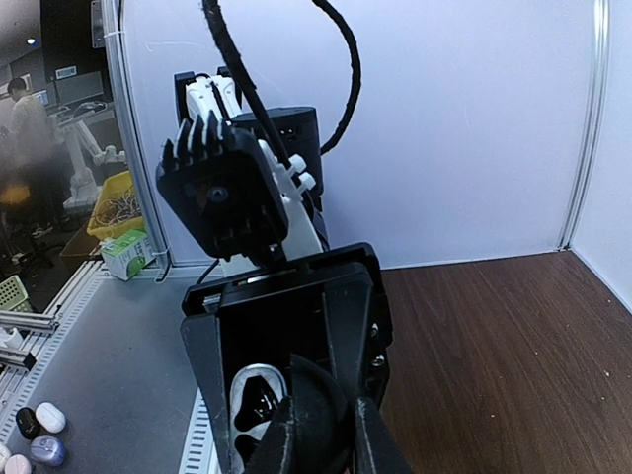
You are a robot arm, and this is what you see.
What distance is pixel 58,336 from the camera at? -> Maybe 52 cm.
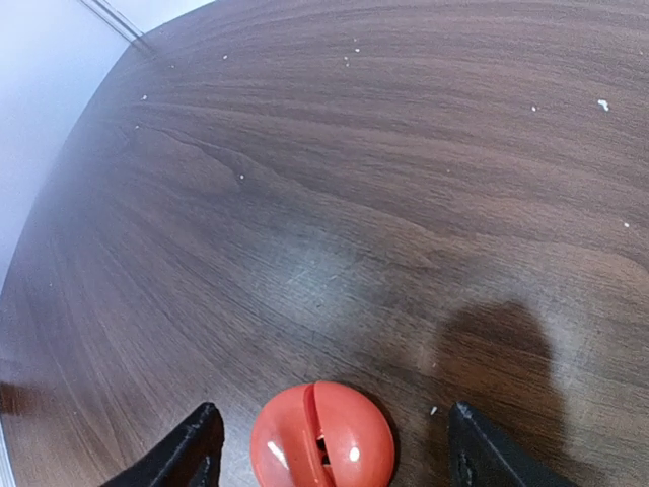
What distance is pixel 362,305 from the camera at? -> Maybe 13 cm.
